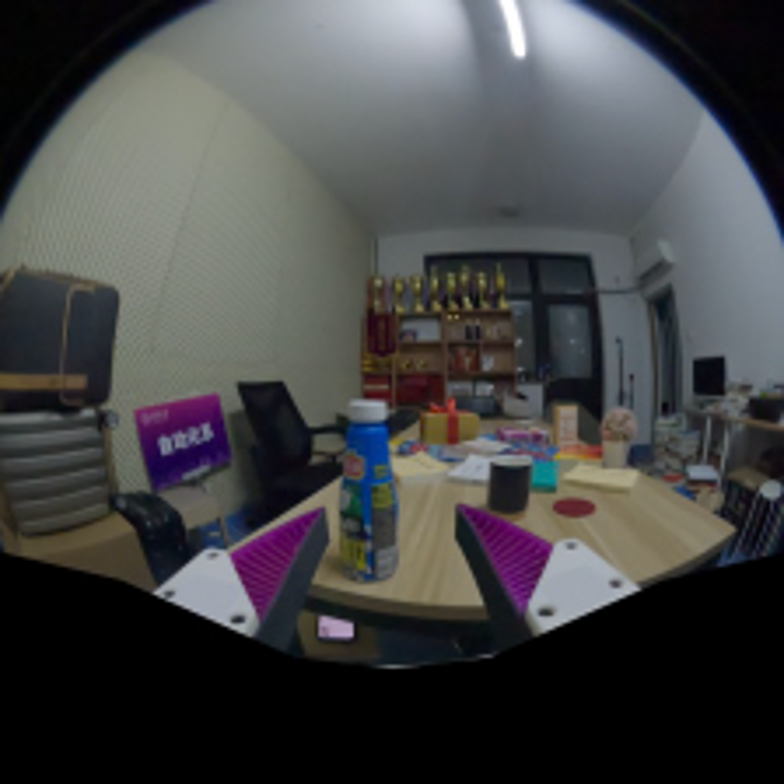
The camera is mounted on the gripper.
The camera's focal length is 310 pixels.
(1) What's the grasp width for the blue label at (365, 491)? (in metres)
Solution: ~0.063 m
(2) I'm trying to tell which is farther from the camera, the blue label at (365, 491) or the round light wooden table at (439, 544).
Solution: the round light wooden table
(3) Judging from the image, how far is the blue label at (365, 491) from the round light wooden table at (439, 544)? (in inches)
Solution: ~7.1 in
